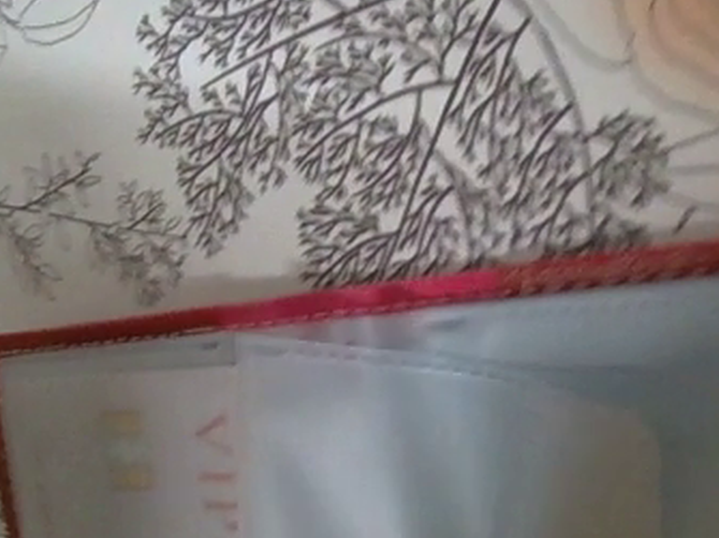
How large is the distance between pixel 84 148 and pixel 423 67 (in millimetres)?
65

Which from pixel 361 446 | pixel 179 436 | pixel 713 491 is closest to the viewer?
pixel 713 491

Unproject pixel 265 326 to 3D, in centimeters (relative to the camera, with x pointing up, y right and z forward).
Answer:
(-0.8, -1.2, 11.4)

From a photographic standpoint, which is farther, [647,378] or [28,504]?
[28,504]

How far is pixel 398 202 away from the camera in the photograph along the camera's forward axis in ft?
0.329

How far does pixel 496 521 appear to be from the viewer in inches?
3.59

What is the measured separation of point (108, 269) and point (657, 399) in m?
0.090

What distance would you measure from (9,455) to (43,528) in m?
0.015

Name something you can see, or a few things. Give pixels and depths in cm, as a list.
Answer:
- credit card [449,515]: 9.5 cm

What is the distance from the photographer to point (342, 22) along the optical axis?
10.4 cm

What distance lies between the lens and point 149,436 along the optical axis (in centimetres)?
13.1

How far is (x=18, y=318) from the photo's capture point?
0.505 ft

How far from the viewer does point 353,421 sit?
104 mm

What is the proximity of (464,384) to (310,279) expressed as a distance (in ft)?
0.088

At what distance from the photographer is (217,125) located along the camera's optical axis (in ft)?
0.390

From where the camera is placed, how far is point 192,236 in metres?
0.124

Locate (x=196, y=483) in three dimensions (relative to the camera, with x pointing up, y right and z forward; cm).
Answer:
(-3.1, -2.3, 12.4)

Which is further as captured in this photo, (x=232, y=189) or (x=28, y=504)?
(x=28, y=504)
